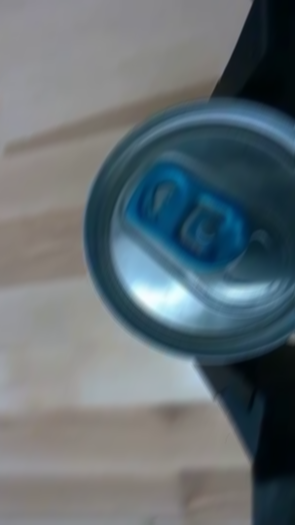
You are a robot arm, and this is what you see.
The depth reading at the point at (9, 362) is 22 cm.
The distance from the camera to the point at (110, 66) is 21 cm.
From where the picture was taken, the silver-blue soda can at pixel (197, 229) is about 7 cm away.
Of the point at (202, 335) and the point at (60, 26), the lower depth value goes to the point at (202, 335).
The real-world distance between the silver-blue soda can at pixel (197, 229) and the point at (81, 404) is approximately 18 cm.
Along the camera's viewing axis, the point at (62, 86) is 21 cm out.
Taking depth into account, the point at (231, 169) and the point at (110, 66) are 18 cm apart.
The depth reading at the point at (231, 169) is 7 cm.
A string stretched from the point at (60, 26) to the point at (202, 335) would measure 24 cm.
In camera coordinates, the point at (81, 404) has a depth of 21 cm.
